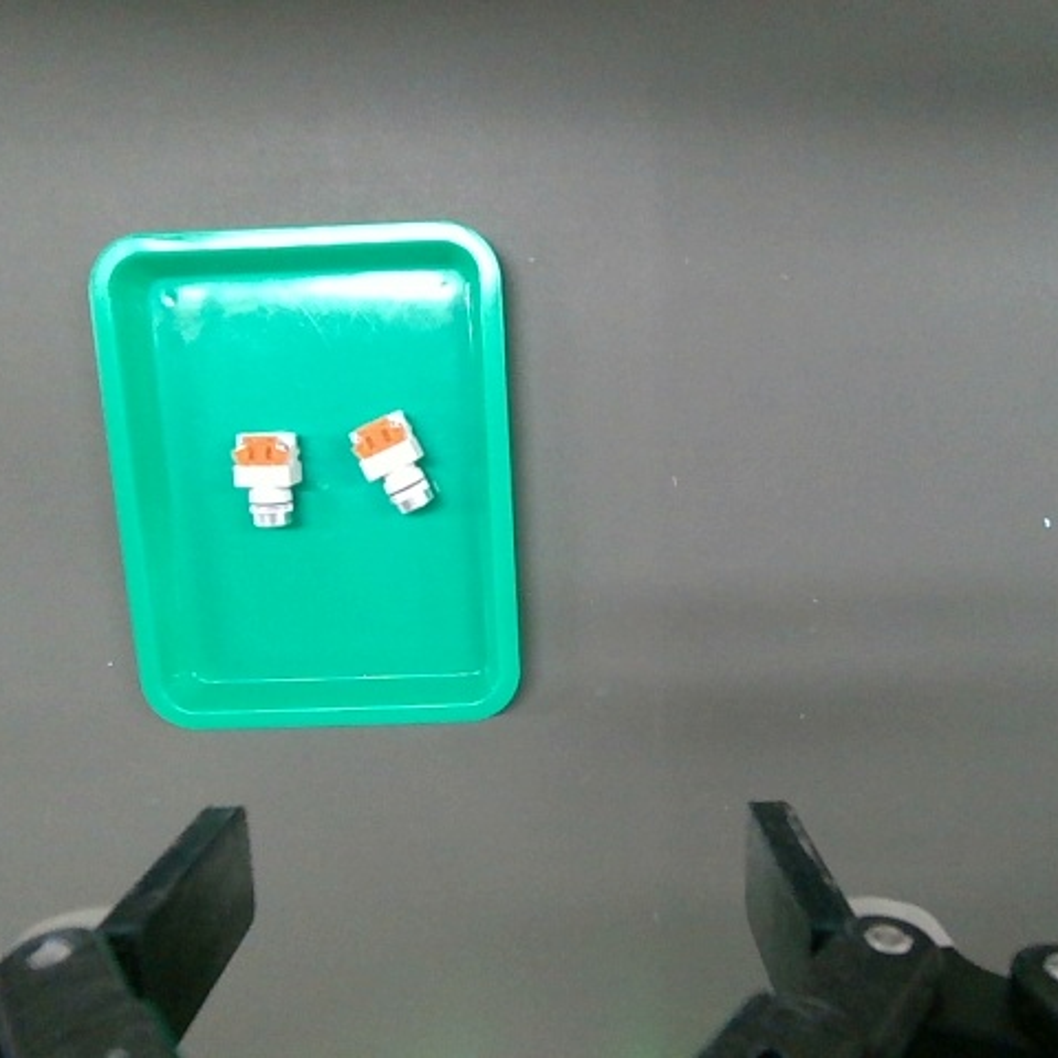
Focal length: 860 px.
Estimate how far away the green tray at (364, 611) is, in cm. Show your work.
Physical size ~ 33.1 cm
Opposite edges: (293, 230), (316, 723)
Size in pixels = sqrt((316 - 293)**2 + (723 - 230)**2) = 494 px
Distance from the camera = focal length * physical size / size in pixels = 860 * 33.1 / 494 = 57.6 cm
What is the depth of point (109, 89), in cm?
54.5
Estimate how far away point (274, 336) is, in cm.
57.3
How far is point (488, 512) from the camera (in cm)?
57.6
